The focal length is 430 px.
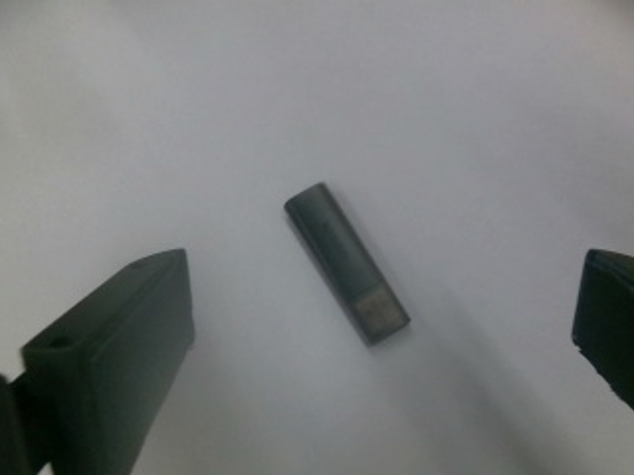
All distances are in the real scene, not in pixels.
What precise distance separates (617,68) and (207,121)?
17.2 centimetres

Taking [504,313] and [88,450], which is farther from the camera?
[504,313]

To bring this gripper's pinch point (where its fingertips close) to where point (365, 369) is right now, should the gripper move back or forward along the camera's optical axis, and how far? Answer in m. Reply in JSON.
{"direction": "forward", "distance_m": 0.030}

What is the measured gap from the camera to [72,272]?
0.17 metres

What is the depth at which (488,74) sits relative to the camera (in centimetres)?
17.6

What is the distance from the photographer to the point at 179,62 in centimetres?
20.5

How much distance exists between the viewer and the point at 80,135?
7.74 inches

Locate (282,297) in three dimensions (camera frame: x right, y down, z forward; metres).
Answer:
(-0.012, 0.022, 0.156)

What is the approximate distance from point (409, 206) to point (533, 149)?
5.4 centimetres

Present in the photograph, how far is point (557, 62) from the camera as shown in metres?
0.17

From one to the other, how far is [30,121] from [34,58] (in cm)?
3.9

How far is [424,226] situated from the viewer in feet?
0.51

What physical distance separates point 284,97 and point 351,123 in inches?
1.30

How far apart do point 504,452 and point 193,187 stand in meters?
0.15

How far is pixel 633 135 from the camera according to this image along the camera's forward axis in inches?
6.10

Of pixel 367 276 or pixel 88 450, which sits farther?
pixel 367 276

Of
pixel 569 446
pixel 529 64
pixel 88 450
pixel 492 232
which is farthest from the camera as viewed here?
pixel 529 64

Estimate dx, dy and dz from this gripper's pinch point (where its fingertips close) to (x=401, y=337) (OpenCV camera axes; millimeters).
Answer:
(13, 27, 32)

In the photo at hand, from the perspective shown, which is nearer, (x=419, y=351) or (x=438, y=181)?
(x=419, y=351)

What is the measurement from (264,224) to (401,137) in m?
0.07

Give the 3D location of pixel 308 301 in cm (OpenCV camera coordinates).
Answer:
(-0.3, 2.3, 15.3)

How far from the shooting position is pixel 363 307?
144 mm

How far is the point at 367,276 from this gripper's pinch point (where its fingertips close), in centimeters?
3.5

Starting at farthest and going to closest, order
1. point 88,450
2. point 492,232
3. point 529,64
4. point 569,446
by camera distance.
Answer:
point 529,64, point 492,232, point 569,446, point 88,450

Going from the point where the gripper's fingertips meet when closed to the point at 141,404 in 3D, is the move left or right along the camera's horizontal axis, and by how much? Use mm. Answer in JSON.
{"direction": "left", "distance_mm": 46}

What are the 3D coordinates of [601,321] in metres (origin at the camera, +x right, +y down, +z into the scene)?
(0.058, 0.017, 0.083)

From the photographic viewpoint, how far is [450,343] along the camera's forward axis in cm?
14.0
